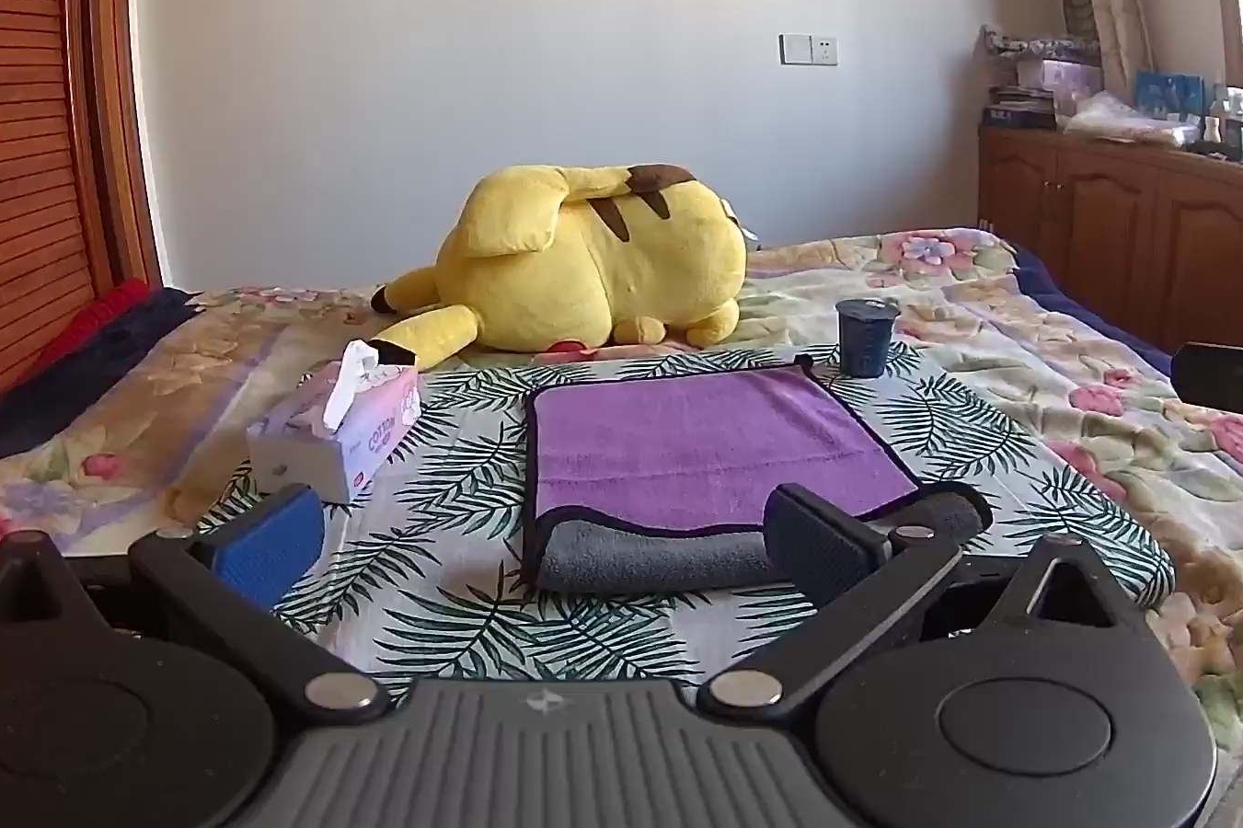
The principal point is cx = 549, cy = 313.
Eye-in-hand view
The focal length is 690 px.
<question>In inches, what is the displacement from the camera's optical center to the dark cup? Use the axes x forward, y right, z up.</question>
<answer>[24.3, 12.1, -0.3]</answer>
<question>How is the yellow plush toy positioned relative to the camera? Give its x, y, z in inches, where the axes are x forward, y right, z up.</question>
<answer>[31.7, 2.3, 3.0]</answer>
